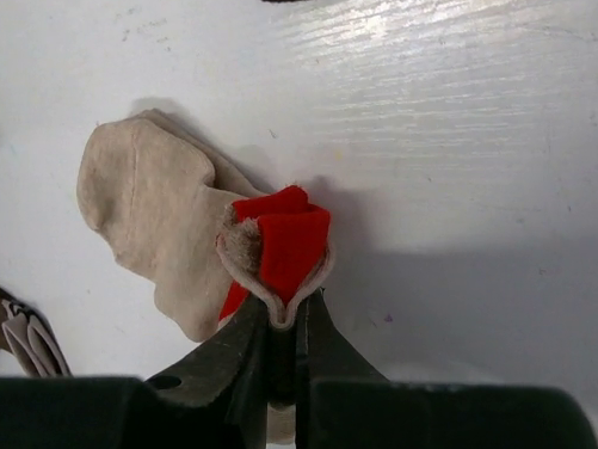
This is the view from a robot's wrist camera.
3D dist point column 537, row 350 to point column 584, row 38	8 centimeters
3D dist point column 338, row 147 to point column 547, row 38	6 centimeters
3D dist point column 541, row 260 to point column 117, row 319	24 centimeters
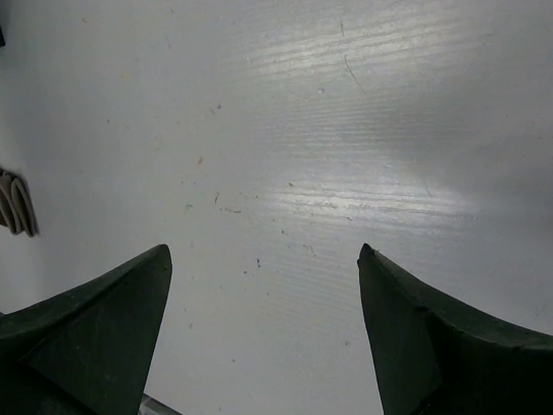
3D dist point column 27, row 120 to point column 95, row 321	40 centimeters
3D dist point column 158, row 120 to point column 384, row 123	17 centimeters
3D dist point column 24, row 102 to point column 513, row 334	46 centimeters
